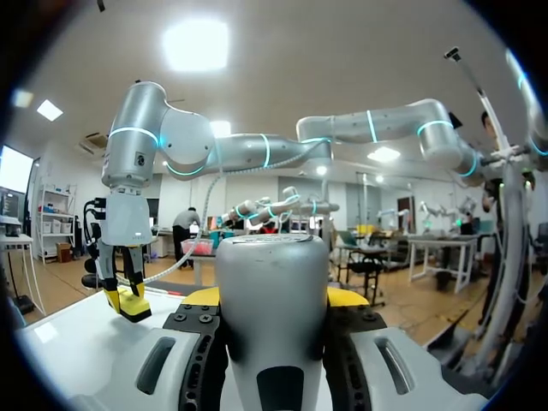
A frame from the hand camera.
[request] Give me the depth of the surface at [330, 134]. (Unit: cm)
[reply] Somewhere near 48.4 centimetres.
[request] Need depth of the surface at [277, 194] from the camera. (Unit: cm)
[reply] Maybe 504.6 centimetres.
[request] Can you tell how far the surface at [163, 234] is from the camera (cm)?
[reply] I'd estimate 421.3 centimetres.
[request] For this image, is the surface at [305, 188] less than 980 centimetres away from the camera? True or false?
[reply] true
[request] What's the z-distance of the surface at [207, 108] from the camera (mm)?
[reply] About 2206 millimetres from the camera.
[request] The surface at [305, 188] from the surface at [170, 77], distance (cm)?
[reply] Somewhere around 426.3 centimetres.
